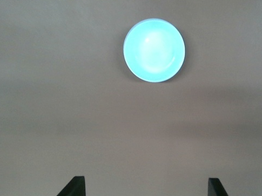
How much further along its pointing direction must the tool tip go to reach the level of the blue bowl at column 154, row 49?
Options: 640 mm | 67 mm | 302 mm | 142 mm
302 mm
